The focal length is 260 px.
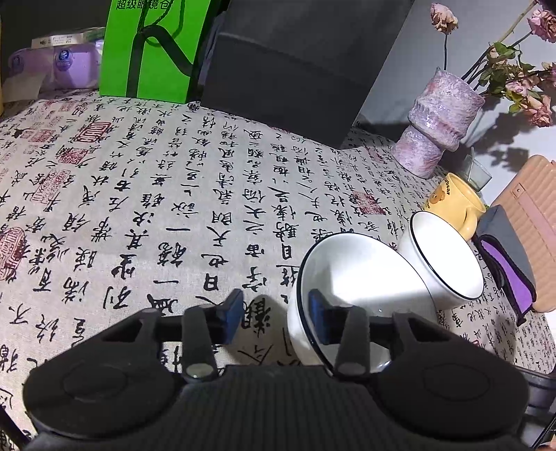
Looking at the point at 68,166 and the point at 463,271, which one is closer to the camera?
the point at 68,166

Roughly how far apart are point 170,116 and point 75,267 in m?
0.270

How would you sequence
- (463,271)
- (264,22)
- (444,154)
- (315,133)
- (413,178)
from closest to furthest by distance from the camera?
(463,271) → (264,22) → (315,133) → (413,178) → (444,154)

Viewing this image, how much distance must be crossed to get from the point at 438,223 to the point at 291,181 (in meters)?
0.192

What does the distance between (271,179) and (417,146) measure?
381 mm

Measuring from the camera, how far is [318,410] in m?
0.046

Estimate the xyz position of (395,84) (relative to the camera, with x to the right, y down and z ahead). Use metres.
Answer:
(0.634, -0.785, 1.119)

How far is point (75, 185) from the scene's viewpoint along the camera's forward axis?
20.5 cm

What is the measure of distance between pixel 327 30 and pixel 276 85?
0.125 metres

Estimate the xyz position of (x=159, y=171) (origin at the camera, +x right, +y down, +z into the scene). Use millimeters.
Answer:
(-129, -65, 259)

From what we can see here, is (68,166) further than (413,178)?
No

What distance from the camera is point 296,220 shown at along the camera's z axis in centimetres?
27.6

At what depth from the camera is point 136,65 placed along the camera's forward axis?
32.2cm

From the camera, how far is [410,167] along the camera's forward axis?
514mm

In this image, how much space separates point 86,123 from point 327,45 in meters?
0.378

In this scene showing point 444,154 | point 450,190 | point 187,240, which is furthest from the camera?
point 444,154

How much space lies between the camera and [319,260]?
0.178m

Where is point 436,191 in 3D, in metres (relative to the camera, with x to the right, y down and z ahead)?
(0.279, -0.069, 0.387)

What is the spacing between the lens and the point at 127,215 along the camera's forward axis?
20.7cm

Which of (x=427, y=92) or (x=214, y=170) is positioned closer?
(x=214, y=170)

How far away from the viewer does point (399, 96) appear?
3.568ft

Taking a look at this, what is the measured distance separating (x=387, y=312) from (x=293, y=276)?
0.086 m

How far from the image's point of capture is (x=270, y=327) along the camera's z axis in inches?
7.26
